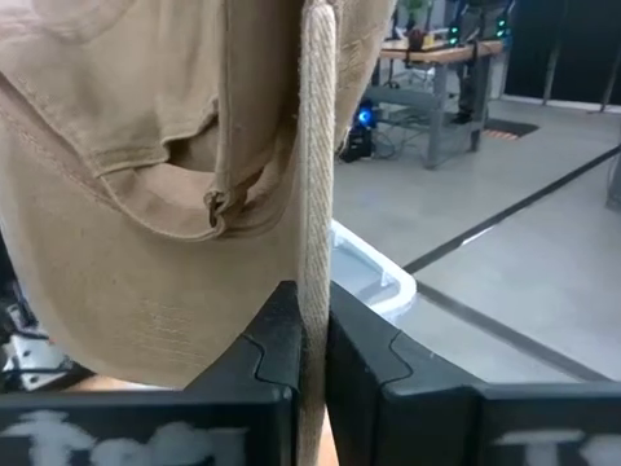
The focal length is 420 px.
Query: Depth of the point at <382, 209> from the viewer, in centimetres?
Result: Roughly 283.8 centimetres
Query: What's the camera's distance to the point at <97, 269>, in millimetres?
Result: Roughly 186 millimetres
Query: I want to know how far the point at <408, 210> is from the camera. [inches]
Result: Roughly 110.2 inches
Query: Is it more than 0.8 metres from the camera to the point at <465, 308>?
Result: Yes
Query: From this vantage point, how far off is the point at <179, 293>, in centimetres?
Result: Roughly 18.2 centimetres
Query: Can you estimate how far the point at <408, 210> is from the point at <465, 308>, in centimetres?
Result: Roughly 100.2 centimetres
